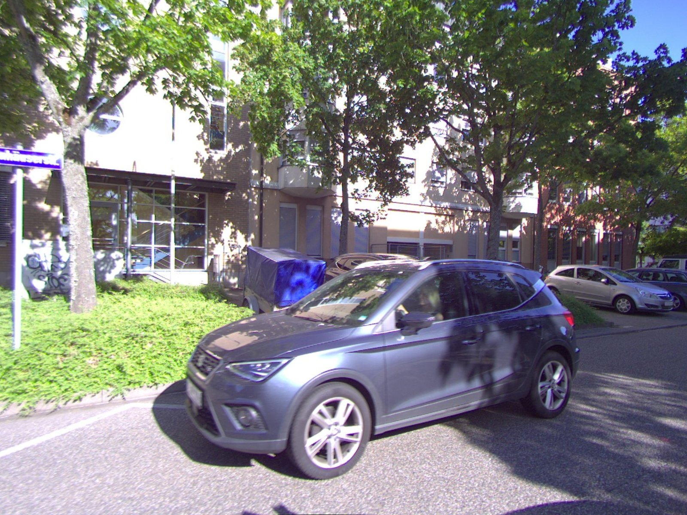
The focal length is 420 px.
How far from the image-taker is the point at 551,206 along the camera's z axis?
99.5 ft

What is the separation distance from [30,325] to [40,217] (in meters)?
11.3

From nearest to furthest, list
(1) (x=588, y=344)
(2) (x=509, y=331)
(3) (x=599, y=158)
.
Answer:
(2) (x=509, y=331) → (1) (x=588, y=344) → (3) (x=599, y=158)

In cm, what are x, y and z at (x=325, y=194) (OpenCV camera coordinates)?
(-88, -295, 2042)

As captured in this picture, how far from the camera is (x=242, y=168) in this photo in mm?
18203

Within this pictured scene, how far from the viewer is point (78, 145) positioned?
6.56 meters

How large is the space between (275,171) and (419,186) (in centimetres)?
867

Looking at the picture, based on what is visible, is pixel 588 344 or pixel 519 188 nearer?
pixel 588 344

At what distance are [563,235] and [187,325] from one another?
31.8 metres

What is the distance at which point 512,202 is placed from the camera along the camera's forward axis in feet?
86.2

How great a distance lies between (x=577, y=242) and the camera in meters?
32.8

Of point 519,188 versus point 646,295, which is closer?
point 646,295

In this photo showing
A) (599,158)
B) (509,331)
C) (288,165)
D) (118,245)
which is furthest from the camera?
(288,165)

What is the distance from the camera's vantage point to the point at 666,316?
1246 cm

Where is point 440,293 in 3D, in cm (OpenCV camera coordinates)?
(87, 31, 383)

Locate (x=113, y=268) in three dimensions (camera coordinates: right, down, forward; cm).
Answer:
(-792, 38, 1421)

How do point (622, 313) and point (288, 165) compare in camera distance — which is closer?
point (622, 313)

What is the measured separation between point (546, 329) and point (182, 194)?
1843 centimetres

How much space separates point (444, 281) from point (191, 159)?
15.3m

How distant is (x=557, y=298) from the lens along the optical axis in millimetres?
4617

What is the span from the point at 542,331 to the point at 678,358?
173 inches

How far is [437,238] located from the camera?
24.6 metres

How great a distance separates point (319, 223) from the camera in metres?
20.4
